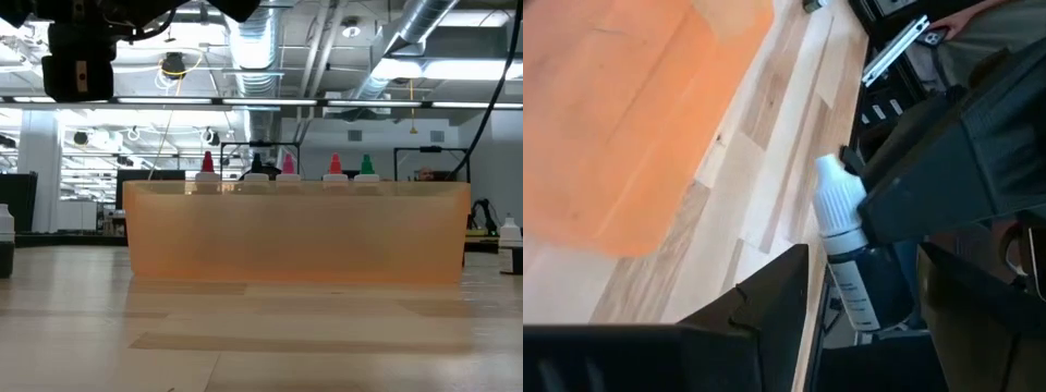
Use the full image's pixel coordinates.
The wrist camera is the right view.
Question: What's the straight-line gap from fingertip to the white-capped bottle at <842, 242>, in millimetres?
Answer: Approx. 26mm.

